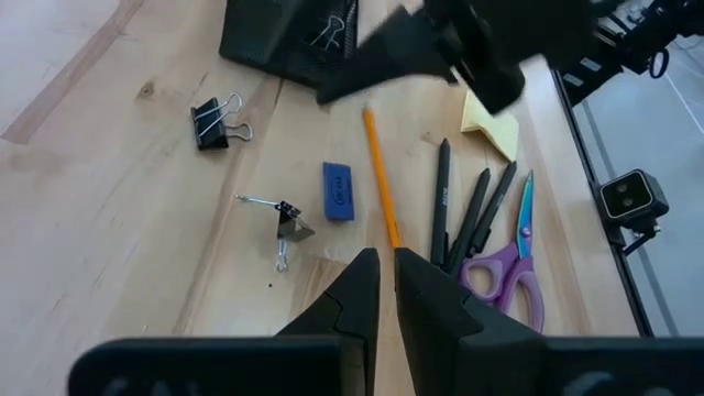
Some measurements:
> Answer this for the image: the spot at pixel x=34, y=369 closer to the camera than the blue eraser at x=338, y=189?
Yes.
> At what distance from the camera does the bigger binder clip at x=215, y=119 appear? Give it in inches.
9.5 in.
> Range to the orange pencil at x=382, y=180? Give it in inches.
11.3 in.
> Judge whether the spot at pixel x=612, y=111 lies more than 67 in away from the camera.
Yes.
> From where this photo was taken, how far away is the spot at pixel x=232, y=92? Give it in inches.
10.7 in.
